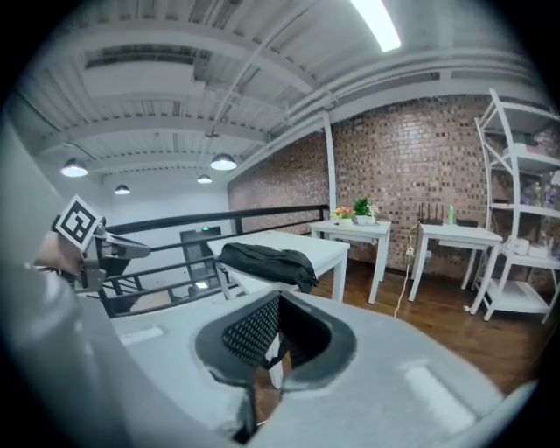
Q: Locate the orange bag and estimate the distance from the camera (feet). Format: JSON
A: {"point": null, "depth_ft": null}
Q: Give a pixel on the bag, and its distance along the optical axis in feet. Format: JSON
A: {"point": [263, 262], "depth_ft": 1.4}
